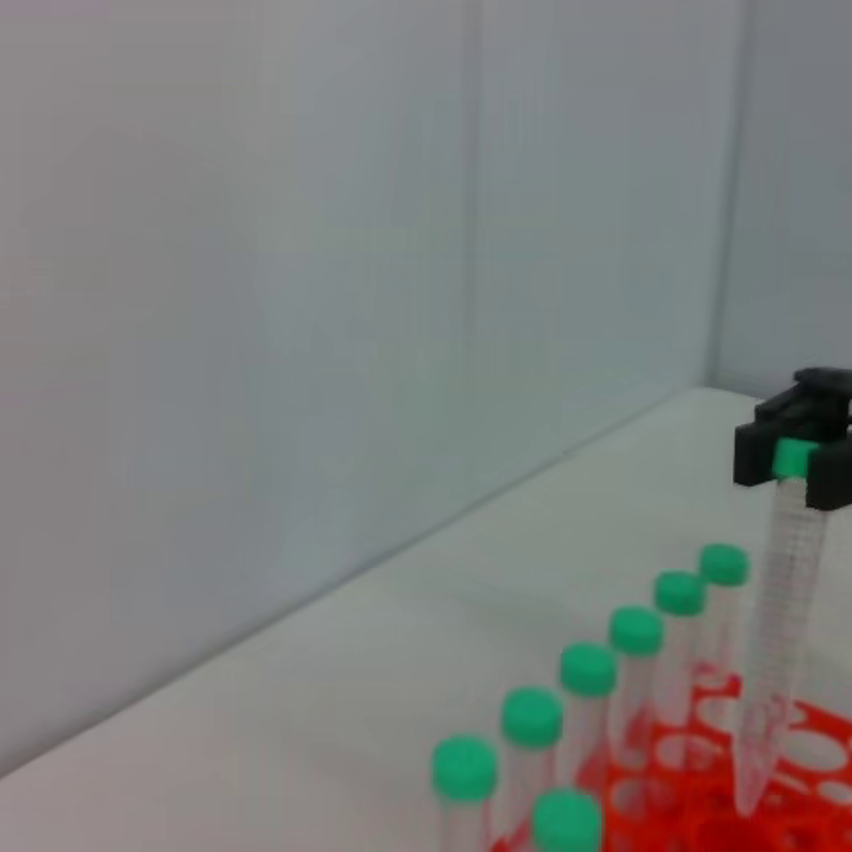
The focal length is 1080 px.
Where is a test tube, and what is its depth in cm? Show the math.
Location: (462, 758)
Edge pixels: (435, 793), (494, 793)
Apparent size = 494 - 435 = 59 px
Real size ≈ 1.8 cm
Depth = focal length × real size / apparent size = 1080 × 1.8 / 59 = 32.9 cm
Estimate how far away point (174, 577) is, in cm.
56.1
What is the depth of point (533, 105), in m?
0.708
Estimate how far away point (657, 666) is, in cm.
42.3
